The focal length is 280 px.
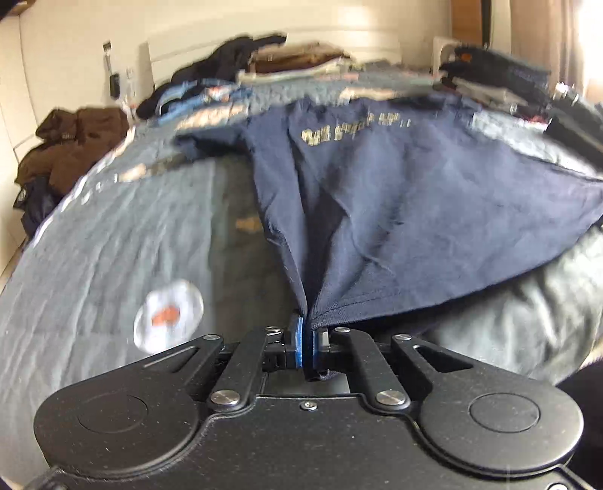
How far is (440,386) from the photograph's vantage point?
0.204 ft

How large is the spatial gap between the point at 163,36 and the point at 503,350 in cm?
211.6

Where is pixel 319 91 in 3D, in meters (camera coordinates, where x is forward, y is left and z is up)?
(0.954, -0.041, 0.599)

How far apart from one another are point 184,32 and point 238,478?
205.3 cm

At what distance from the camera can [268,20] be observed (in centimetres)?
137.2

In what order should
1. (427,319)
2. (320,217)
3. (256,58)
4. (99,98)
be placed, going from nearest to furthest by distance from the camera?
(427,319), (320,217), (256,58), (99,98)

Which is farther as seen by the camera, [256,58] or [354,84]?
[256,58]

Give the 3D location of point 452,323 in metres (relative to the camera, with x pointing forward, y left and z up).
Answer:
(0.186, -0.107, -0.056)

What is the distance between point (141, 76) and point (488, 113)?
202.1 centimetres

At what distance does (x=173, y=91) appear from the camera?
1012 millimetres

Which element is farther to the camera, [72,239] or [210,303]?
[72,239]

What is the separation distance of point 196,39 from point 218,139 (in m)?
1.556

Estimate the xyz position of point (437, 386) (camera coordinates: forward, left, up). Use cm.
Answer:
(6.2, -3.4, -3.6)

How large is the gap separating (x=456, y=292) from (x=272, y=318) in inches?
5.50

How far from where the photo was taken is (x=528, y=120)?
2.038ft

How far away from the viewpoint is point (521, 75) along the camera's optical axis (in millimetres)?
571

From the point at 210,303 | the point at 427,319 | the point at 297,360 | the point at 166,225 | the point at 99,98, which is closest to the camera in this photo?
the point at 297,360

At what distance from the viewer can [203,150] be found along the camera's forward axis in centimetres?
47.4

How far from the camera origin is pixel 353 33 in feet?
5.009

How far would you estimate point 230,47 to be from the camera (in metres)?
1.160

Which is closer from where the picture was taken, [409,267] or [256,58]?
[409,267]

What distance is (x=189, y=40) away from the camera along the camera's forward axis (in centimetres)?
132.4

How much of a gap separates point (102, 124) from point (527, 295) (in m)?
1.281
